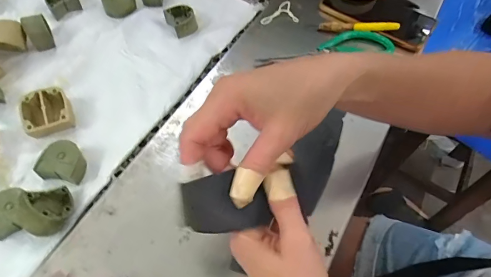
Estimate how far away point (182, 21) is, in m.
0.507
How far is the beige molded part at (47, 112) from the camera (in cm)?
41.8
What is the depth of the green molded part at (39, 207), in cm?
34.5
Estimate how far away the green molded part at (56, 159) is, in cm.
38.5
